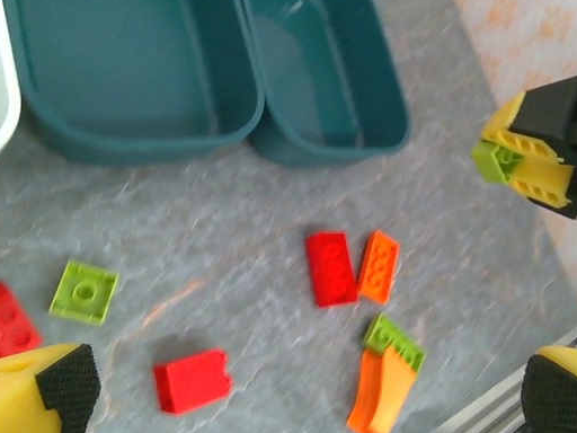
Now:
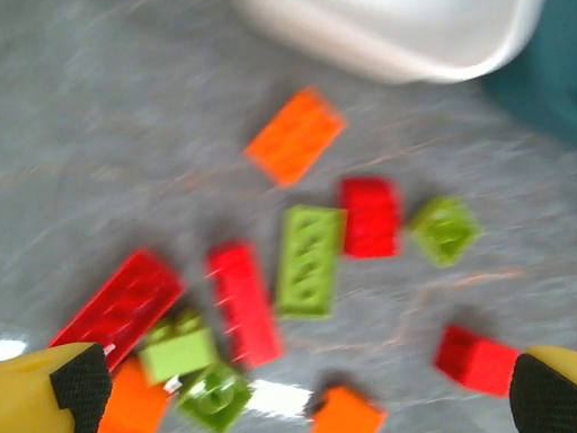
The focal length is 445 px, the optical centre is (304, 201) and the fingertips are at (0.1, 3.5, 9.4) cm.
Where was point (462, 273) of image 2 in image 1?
[142, 314]
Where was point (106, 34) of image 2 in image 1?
out of view
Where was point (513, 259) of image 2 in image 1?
[186, 275]
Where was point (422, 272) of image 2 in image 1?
[96, 338]
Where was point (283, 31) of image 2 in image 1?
out of view
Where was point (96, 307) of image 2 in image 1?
out of view
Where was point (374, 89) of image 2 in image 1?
out of view
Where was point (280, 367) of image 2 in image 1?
out of view
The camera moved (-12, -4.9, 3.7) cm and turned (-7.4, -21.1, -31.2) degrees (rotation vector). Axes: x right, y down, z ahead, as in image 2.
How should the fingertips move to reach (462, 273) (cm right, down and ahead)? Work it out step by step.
In image 1: (142, 314)
Lens distortion: small
Corrected for the turn = (142, 314) rotated by (7.4, 21.1, 31.2) degrees = (290, 201)
Disparity in x = 290 - 462 = -172 px
Pixels from centre = 290 - 304 = -14 px
Depth = (focal length * move right - pixels from centre * move ahead) / disparity = (445 * (-12) - (-14) * 3.7) / (-172) = (-5340 - (-51.8)) / (-172) = -5288.2 / (-172) = 30.7 cm
Right of the camera = (x - centre x) * depth / focal length = (462 - 304) * 30.7 / 445 = 10.9 cm
Down from the camera = (y - centre y) * depth / focal length = (273 - 201) * 30.7 / 445 = 5.0 cm
From the fingertips = (right, down, depth) - fingertips = (10.9, 5.0, 30.7) - (0.1, 3.5, 9.4) = (10.8, 1.5, 21.3) cm
Between the fingers? no
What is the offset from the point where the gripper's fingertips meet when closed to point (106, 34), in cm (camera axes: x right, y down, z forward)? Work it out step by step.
In image 1: out of view, so can't triangulate
Estimated depth: about 23.3 cm
Right of the camera: about -10.5 cm
Down from the camera: about -8.9 cm
From the fingertips = (right, down, depth) - fingertips = (-10.5, -8.9, 23.3) - (0.1, 3.5, 9.4) = (-10.6, -12.4, 13.9) cm
Between the fingers? no
